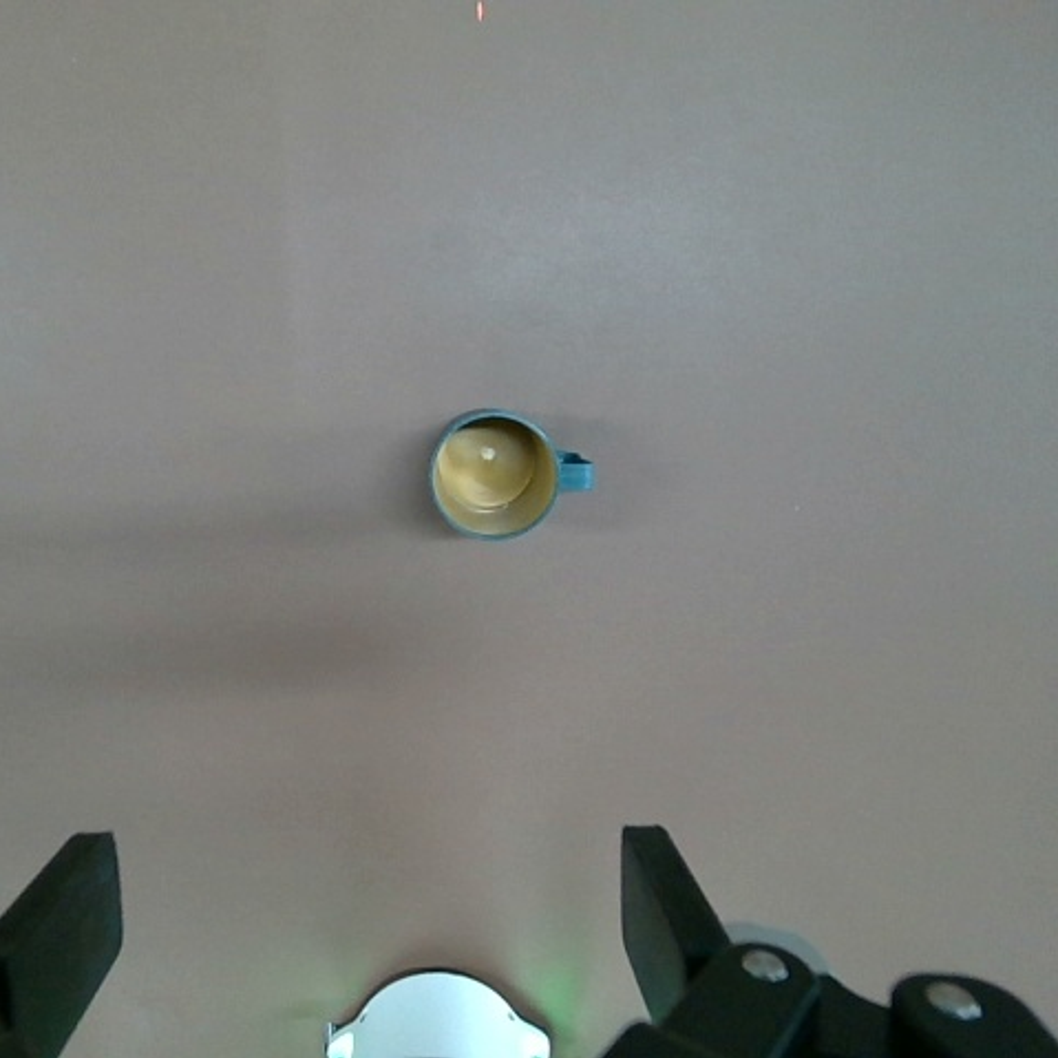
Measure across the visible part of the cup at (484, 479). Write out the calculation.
True size: about 9.3 cm
Edges: (440, 509), (547, 438)
Size in the image = sqrt((547 - 440)^2 + (509 - 438)^2) = 128 px
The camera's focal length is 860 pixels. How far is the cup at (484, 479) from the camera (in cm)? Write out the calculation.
Distance = focal length * true size / size in the image = 860 * 9.3 / 128 = 62.5 cm
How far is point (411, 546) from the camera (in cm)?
65.8
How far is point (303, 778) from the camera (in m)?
0.70
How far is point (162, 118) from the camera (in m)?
0.60
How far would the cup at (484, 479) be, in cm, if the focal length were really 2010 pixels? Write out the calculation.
Distance = focal length * true size / size in the image = 2010 * 9.3 / 128 = 146.0 cm
